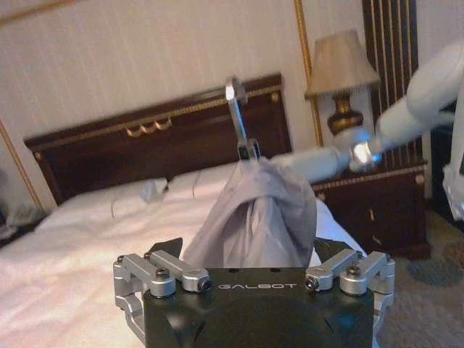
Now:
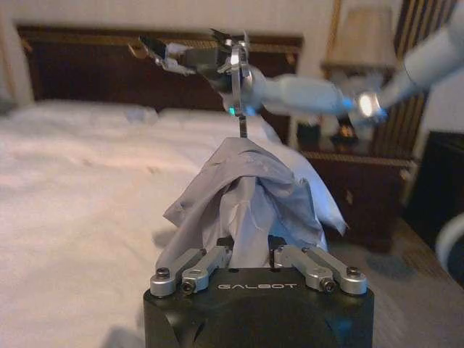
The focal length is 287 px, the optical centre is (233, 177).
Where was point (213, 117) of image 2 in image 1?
[221, 171]
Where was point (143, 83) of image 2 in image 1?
[148, 157]
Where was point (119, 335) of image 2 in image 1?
out of view
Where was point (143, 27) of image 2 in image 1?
[134, 109]
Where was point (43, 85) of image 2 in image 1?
[60, 184]
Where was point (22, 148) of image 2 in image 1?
[61, 267]
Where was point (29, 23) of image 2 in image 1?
[34, 135]
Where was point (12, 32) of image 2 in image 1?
[24, 149]
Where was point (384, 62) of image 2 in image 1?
[363, 79]
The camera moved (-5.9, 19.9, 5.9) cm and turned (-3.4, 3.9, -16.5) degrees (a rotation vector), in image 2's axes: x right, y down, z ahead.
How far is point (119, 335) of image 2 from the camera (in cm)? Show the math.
Match in image 1: out of view, so can't triangulate
Depth ≈ 40.7 cm
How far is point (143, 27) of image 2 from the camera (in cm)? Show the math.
Match in image 1: (134, 109)
Lens distortion: small
Without the rotation = (134, 109) rotated by (3.4, -3.9, 16.5) degrees = (137, 60)
Parallax in y = 60 - 27 = 33 px
Pixels from centre = 60 - 177 = -117 px
Depth = (focal length * move down - pixels from centre * move ahead) / parallax = (287 * 19.9 - (-117) * 5.9) / 33 = (5711.3 - (-690.3)) / 33 = 6401.6 / 33 = 194.0 cm
